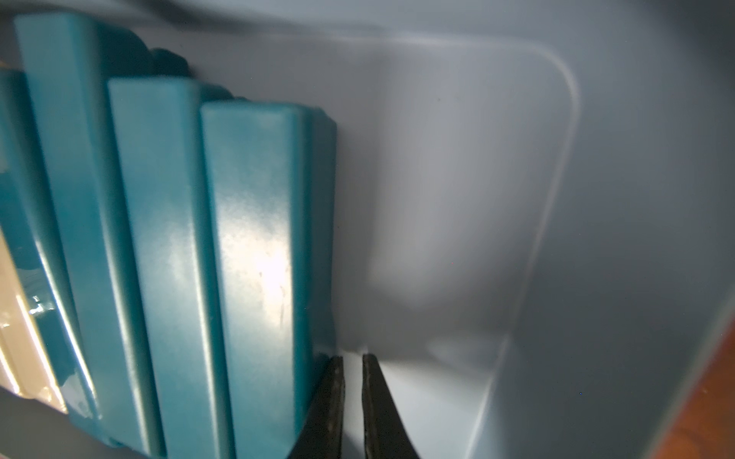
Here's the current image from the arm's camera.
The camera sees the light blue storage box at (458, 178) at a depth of 8.0cm.
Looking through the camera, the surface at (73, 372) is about 9.6cm away.
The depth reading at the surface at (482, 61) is 7.1cm.
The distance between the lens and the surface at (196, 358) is 7.7cm.
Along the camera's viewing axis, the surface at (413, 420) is 10.6cm out.
